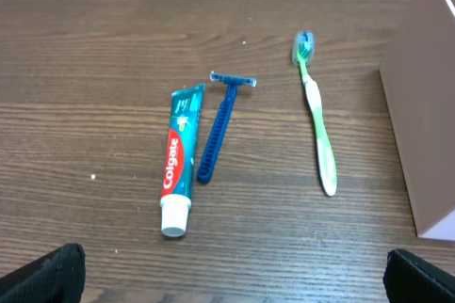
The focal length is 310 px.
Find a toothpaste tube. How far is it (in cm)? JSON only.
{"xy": [186, 98], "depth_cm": 26.9}
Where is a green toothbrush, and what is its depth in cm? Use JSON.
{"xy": [304, 38], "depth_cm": 31.2}
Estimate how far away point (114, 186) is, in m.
0.232
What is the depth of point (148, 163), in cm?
24.6
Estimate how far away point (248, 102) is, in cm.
28.7
